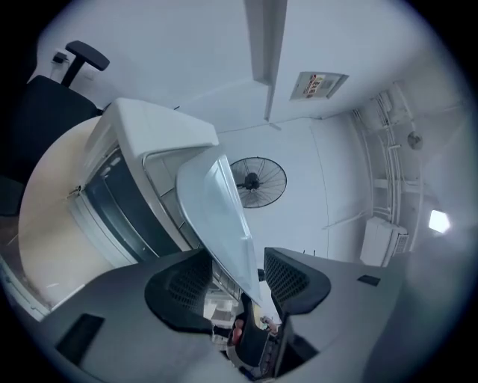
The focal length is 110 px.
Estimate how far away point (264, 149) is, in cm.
154.2
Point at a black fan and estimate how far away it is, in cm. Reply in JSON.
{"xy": [261, 179], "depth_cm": 131.4}
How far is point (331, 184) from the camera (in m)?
1.487
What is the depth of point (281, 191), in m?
1.285
